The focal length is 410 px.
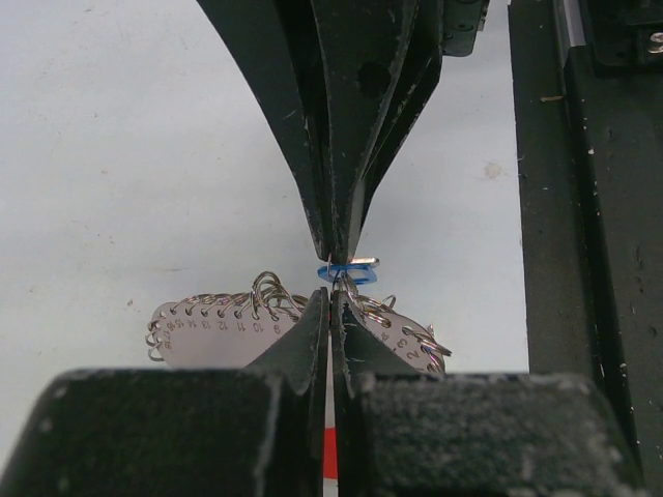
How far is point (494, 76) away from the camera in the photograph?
0.987ft

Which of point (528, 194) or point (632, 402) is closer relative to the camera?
point (632, 402)

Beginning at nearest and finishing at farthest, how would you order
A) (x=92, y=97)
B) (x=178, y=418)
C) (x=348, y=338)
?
(x=178, y=418)
(x=348, y=338)
(x=92, y=97)

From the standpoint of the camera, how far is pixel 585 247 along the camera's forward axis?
0.24 metres

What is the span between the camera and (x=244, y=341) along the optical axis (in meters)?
0.19

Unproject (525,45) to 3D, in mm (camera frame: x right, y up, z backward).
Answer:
(153, 166, -322)

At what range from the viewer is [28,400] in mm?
251

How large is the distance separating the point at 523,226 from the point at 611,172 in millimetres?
61

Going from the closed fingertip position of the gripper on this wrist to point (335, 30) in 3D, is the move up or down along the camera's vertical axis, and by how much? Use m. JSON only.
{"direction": "up", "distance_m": 0.064}

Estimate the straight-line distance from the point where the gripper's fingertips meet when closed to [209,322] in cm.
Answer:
7.7

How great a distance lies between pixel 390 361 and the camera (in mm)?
84

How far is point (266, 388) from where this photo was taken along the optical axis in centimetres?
3.6

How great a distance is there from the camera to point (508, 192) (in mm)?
253

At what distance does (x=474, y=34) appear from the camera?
0.416 ft

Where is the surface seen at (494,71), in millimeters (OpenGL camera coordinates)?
(120, 136, -303)

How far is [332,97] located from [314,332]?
2.29 inches

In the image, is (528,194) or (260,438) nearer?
(260,438)

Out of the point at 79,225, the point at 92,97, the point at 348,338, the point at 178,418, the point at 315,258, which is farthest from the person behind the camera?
the point at 92,97

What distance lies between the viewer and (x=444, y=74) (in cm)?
31.2

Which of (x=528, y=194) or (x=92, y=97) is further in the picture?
(x=92, y=97)

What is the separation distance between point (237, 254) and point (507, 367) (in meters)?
0.18

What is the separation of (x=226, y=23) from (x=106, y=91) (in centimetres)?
37.2

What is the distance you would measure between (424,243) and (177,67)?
299 mm

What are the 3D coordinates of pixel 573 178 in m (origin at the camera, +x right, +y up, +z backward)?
(0.155, 0.048, -0.261)

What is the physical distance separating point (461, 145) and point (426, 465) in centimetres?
27.4

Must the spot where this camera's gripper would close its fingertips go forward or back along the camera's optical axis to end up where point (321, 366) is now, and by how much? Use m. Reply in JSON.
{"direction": "back", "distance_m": 0.065}

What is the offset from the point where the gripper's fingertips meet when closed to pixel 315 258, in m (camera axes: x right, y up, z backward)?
(-0.011, 0.013, -0.109)
